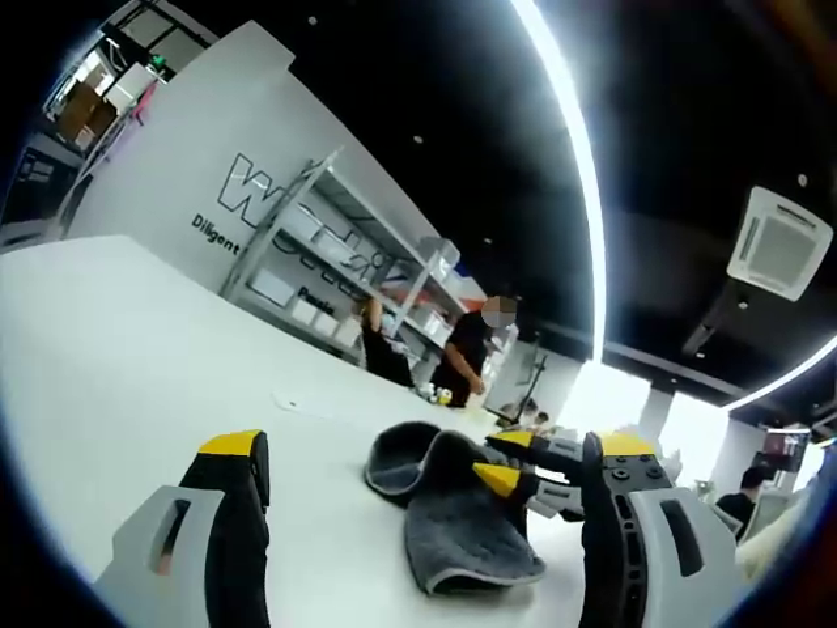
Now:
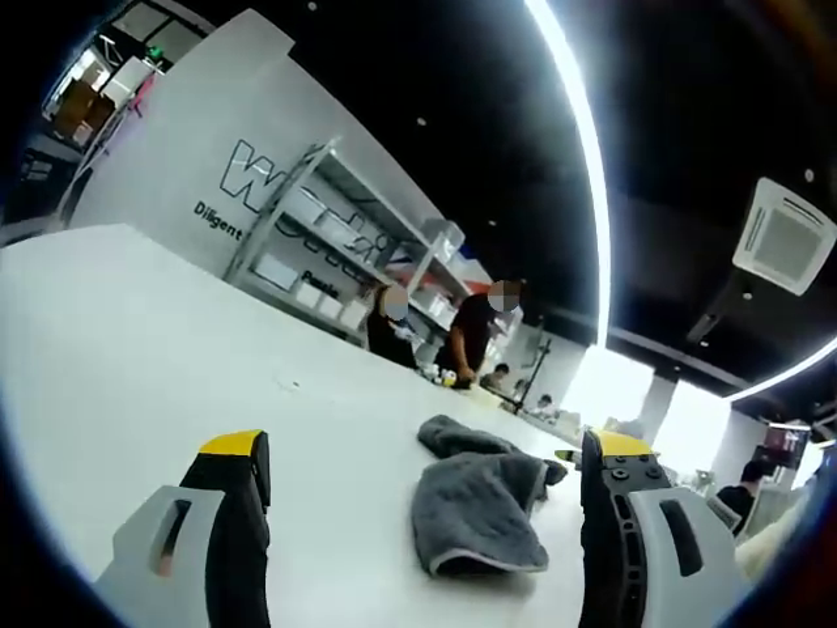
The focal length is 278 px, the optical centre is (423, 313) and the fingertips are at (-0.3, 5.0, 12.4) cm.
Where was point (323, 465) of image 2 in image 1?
[320, 483]
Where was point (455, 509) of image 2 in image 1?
[448, 531]
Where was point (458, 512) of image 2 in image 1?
[451, 533]
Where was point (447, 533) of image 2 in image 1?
[441, 554]
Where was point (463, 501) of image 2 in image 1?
[456, 522]
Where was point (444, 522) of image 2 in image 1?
[437, 544]
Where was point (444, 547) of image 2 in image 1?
[439, 567]
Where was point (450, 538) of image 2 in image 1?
[444, 558]
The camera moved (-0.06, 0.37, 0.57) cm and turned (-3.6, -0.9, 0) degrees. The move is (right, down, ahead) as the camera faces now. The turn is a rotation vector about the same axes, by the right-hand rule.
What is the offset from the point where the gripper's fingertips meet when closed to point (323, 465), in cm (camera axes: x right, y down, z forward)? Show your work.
Match in image 1: (320, 483)
Lens distortion: too large to triangulate
Depth by eye ≈ 22.2 cm
Right of the camera ≈ -9.4 cm
Down from the camera ≈ 14.3 cm
From the fingertips = (right, down, depth) - fingertips = (-9.4, 14.3, 22.2) - (-0.3, 5.0, 12.4) = (-9.1, 9.3, 9.8) cm
Would the fingertips close on that exact spot? no
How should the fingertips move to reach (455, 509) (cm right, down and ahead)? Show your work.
Match in image 1: (448, 531)
Lens distortion: too large to triangulate
Depth by eye ≈ 19.3 cm
Right of the camera ≈ 2.8 cm
Down from the camera ≈ 16.7 cm
From the fingertips = (right, down, depth) - fingertips = (2.8, 16.7, 19.3) - (-0.3, 5.0, 12.4) = (3.1, 11.7, 6.9) cm
Would the fingertips close on that exact spot? no
